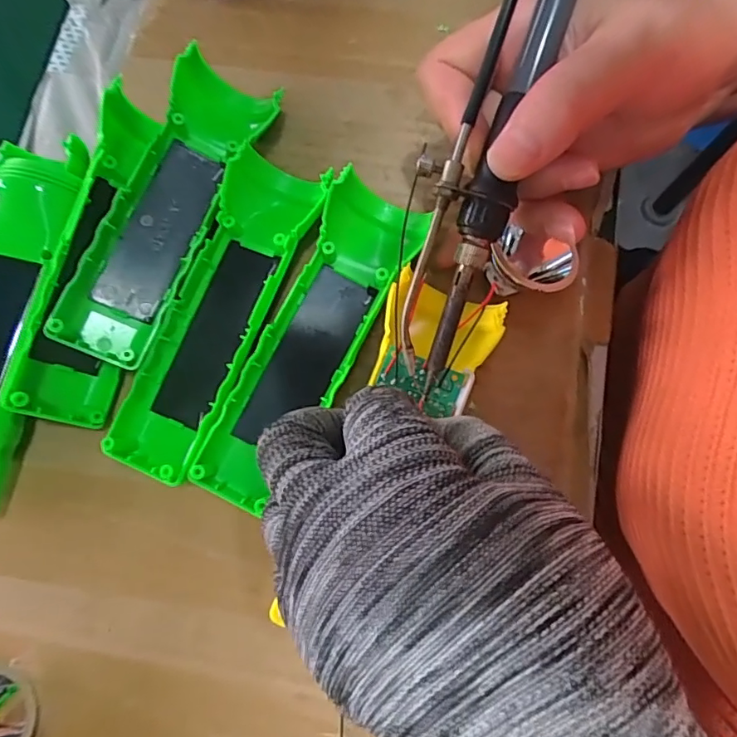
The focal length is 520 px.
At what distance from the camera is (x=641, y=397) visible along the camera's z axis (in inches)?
9.33

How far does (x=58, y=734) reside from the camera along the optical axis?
22.2 cm

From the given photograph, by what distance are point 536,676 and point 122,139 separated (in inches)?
11.60

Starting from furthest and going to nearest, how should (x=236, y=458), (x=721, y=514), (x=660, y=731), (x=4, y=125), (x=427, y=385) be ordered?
(x=4, y=125) > (x=236, y=458) > (x=427, y=385) > (x=721, y=514) > (x=660, y=731)

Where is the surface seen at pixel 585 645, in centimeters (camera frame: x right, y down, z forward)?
(5.0, 6.4, 11.8)

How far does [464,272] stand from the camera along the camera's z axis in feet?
0.679

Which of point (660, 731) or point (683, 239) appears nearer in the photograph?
point (660, 731)

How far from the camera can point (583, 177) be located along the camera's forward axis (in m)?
0.200

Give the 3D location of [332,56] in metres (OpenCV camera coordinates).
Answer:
(-0.021, -0.182, 0.300)

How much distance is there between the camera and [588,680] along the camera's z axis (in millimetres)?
117

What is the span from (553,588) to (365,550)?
0.045m

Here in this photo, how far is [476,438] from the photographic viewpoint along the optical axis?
18.1 cm

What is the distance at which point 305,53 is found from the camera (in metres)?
0.300

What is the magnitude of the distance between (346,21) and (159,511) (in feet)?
0.958

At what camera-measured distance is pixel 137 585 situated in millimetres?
232

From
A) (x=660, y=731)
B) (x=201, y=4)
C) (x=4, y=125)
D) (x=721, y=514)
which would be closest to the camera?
(x=660, y=731)

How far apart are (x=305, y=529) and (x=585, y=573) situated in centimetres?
7.3

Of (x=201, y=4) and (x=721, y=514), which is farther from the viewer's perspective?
(x=201, y=4)

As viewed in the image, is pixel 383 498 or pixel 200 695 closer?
pixel 383 498

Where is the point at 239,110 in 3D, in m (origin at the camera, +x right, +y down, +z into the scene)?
(-0.071, -0.141, 0.282)

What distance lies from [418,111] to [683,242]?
0.150 m

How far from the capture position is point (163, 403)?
0.250 m

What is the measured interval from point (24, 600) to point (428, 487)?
8.42 inches
